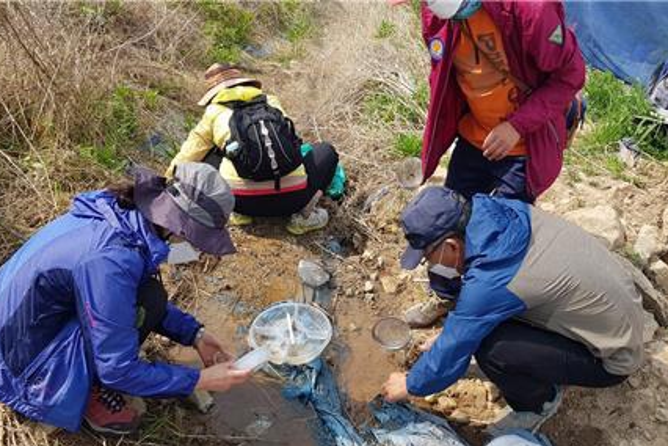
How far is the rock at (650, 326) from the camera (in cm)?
339.3
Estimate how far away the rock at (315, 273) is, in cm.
378.9
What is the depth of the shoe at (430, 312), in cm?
360.7
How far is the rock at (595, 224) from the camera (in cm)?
389.2
